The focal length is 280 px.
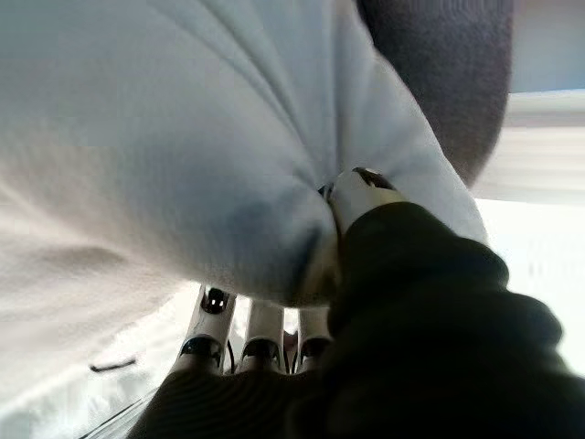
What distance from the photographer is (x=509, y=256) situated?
1.51 m
